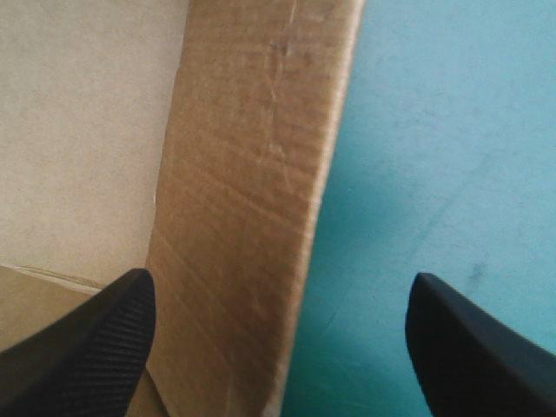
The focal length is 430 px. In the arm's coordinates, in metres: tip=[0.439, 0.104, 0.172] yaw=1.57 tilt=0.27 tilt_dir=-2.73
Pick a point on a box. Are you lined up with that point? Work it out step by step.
Box: at (115, 215)
Going straight down, the gripper lands at: (281, 301)
Error right in the picture ≈ -0.095 m
Error up in the picture ≈ 0.006 m
Picture right, in the arm's axes = (cos(yaw), sin(yaw)) = (cos(1.57), sin(1.57)) = (0.001, 1.000)
Picture up, in the arm's axes = (-sin(yaw), cos(yaw)) = (-1.000, 0.001)
Move = error right · picture right + error up · picture up = -0.095 · (0.001, 1.000) + 0.006 · (-1.000, 0.001) = (-0.006, -0.095) m
Goal = tip + move = (0.439, 0.104) + (-0.006, -0.095) = (0.433, 0.009) m
Distance to move = √((-0.006)² + (-0.095)²) = 0.095 m
Lined up (within 0.02 m)? 0.095 ≥ 0.02, so no
